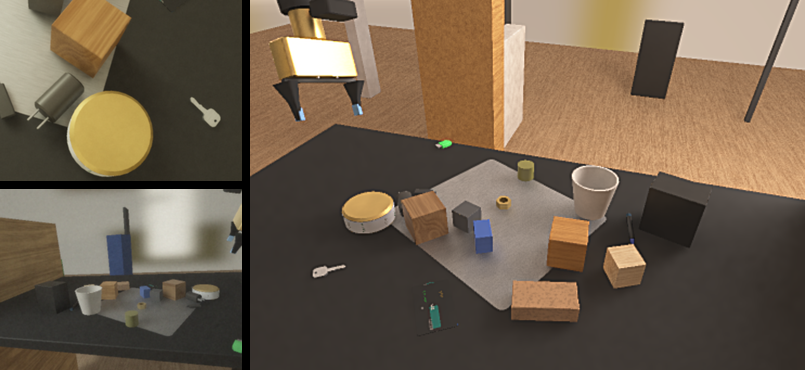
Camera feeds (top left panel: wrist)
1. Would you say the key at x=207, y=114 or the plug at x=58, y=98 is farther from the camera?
key
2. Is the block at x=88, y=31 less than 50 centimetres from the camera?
yes
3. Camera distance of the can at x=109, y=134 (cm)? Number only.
29.3
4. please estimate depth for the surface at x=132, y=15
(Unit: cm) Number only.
38.1
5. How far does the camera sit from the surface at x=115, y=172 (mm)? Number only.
284
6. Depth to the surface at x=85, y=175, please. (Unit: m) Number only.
0.311
